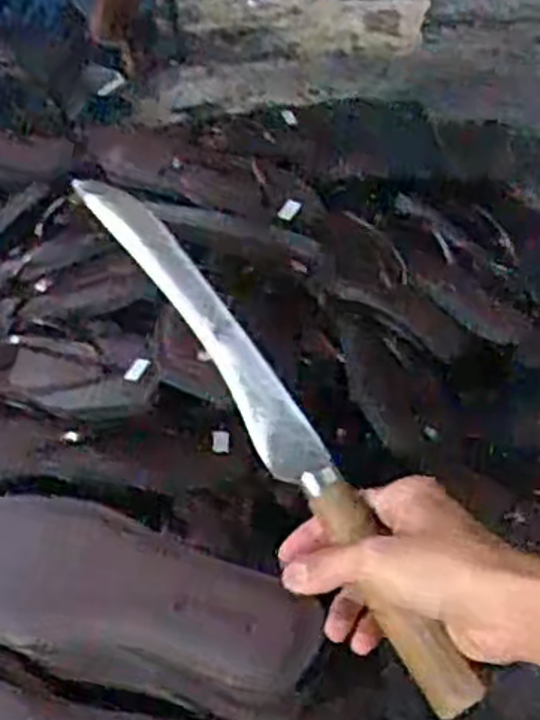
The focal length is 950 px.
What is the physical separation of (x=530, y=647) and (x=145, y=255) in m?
0.289

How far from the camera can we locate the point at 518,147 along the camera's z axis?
0.773 m

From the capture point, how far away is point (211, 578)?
52.0cm

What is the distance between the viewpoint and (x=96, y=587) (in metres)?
0.527

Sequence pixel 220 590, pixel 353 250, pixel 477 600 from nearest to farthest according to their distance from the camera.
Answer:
pixel 477 600 < pixel 220 590 < pixel 353 250

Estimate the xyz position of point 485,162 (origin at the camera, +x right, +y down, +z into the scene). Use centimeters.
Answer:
(19.0, -17.3, 82.6)

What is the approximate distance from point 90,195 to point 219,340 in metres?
0.115

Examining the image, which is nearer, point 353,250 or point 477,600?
point 477,600

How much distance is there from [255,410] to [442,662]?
0.532 ft

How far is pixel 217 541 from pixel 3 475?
7.38 inches

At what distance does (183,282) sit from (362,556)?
0.591 feet

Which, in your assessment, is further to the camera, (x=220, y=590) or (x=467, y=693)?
(x=220, y=590)

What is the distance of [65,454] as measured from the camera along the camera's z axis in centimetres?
81.7

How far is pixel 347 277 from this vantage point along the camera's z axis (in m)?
0.866

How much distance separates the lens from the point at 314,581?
48.0cm

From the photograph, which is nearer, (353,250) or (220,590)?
(220,590)

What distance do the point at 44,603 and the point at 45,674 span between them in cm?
4.0

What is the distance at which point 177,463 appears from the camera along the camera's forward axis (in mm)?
814

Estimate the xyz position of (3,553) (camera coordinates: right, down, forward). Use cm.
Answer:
(-14.7, 10.8, 54.5)

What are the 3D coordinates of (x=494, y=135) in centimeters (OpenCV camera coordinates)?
(19.3, -19.2, 80.4)

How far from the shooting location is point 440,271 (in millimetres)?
866

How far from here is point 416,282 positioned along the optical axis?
0.868 meters

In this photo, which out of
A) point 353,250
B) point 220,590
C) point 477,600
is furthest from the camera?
point 353,250
